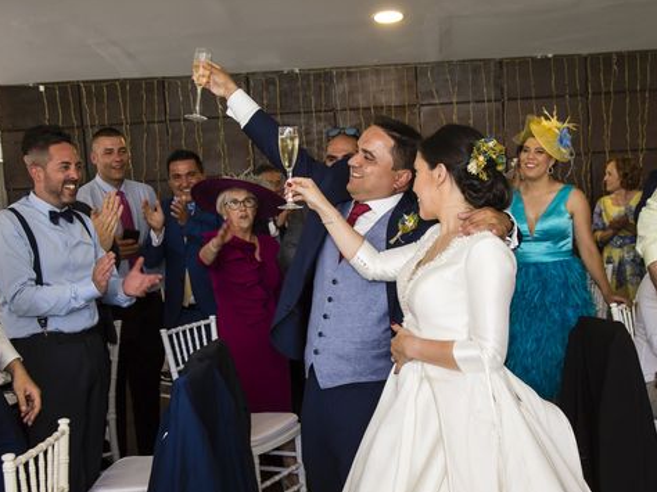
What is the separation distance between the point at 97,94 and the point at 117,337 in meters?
4.97

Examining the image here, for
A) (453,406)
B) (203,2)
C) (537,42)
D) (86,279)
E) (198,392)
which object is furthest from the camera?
(537,42)

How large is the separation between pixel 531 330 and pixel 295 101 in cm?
527

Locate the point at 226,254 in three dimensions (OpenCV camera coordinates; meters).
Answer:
(-0.52, 0.04, 4.29)

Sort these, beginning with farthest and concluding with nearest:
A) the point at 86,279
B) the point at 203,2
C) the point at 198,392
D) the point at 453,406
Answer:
the point at 203,2
the point at 86,279
the point at 198,392
the point at 453,406

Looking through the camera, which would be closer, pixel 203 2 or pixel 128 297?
pixel 128 297

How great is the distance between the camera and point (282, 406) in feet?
13.8

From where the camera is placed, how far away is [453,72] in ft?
26.7

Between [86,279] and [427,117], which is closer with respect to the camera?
[86,279]

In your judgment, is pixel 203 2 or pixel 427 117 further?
pixel 427 117

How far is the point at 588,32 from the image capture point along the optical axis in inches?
270

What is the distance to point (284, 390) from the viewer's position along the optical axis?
421cm

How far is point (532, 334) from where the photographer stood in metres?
3.40

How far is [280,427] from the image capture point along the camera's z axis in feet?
11.9

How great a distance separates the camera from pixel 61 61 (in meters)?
7.23

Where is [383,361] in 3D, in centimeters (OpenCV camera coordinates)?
(17, 37, 265)

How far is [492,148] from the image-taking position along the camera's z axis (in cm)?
225

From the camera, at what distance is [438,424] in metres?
2.12

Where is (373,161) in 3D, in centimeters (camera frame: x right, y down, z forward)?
(14, -27, 265)

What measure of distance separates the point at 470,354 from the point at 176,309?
2967 millimetres

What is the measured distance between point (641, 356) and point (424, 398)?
5.65ft

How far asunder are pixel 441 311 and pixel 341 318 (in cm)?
56

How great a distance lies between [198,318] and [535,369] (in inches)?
85.1
